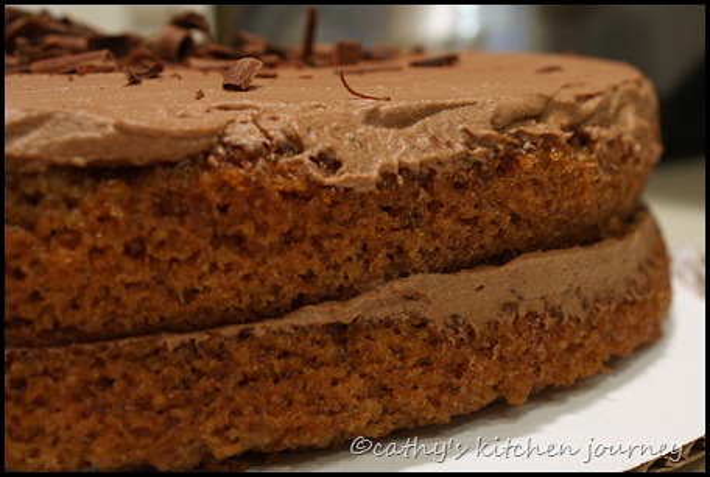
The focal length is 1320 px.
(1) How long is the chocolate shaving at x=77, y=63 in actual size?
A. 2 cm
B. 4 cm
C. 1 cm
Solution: A
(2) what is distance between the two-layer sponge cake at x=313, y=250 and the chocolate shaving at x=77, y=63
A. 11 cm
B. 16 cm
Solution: A
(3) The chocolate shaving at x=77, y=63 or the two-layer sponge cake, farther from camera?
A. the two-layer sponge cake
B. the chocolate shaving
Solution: B
